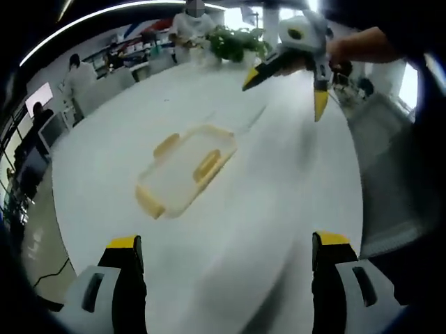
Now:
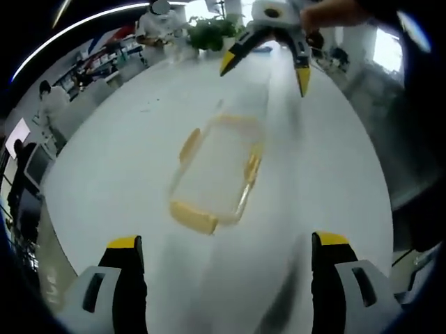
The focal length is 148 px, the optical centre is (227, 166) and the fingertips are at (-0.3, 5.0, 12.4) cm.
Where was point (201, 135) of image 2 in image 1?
[180, 139]
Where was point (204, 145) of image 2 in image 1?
[181, 148]
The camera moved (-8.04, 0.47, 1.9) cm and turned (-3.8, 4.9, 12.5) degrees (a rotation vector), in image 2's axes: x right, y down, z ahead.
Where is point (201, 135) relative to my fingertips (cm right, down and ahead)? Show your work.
Same point in image 1: (180, 139)
Lens distortion: small
Corrected for the turn = (180, 139) rotated by (3.8, -4.9, -12.5) degrees = (159, 141)
Disparity in x = 159 − 201 = -42 px
Pixels from centre = 159 − 227 = -68 px
Depth = (focal length × move right − pixels from centre × move ahead) ÷ disparity = (148 × (-8.04) − (-68) × 1.9) ÷ (-42) = (-1189.92 − (-129.2)) ÷ (-42) = -1060.72 ÷ (-42) = 25.3 cm
Right of the camera ≈ -4.6 cm
Down from the camera ≈ -5.5 cm
Offset = (right, down, depth) − fingertips = (-4.6, -5.5, 25.3) − (-0.3, 5.0, 12.4) = (-4.3, -10.5, 12.9) cm
Between the fingers? no
